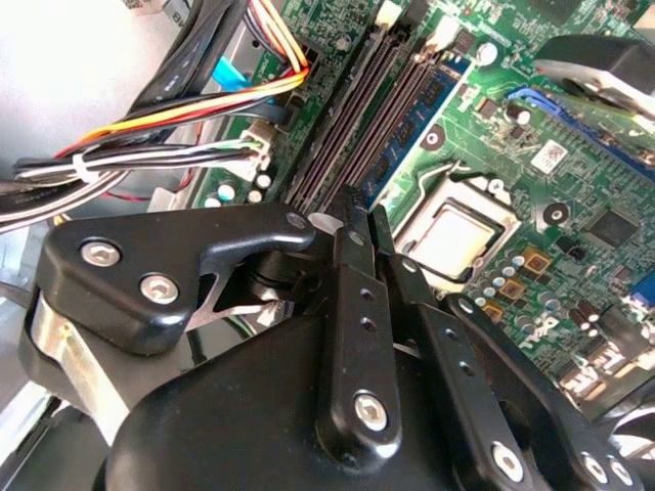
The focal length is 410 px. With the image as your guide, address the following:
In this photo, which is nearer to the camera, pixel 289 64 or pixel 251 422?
pixel 251 422

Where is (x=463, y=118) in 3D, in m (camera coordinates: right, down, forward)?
(0.060, -0.054, 0.176)

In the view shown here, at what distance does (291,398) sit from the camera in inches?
2.74

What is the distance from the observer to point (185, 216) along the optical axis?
95 millimetres

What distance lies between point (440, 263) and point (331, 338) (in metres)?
0.14

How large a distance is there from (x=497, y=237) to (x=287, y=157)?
11.0 centimetres

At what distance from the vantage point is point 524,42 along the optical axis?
0.16 m

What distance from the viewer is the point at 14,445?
16.5 cm

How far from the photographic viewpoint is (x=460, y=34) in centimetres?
14.3

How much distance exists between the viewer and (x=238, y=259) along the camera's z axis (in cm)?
10.1

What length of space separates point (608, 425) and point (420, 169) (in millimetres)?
152

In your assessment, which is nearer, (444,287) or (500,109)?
(500,109)

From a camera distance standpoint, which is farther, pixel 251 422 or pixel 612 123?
pixel 612 123

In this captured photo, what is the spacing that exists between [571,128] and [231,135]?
151 mm

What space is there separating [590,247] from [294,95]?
0.17 meters

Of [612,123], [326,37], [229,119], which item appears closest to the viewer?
[612,123]

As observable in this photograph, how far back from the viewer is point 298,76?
0.14 meters

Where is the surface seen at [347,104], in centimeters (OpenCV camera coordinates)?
(0.9, -5.5, 16.4)

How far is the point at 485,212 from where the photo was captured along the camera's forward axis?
19.3cm

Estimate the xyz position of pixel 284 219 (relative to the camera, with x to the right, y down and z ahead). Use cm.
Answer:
(-1.2, -0.7, 11.7)

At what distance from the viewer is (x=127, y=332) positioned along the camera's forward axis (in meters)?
0.07

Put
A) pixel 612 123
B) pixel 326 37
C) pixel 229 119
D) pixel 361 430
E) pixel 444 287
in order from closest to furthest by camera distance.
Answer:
1. pixel 361 430
2. pixel 612 123
3. pixel 326 37
4. pixel 229 119
5. pixel 444 287
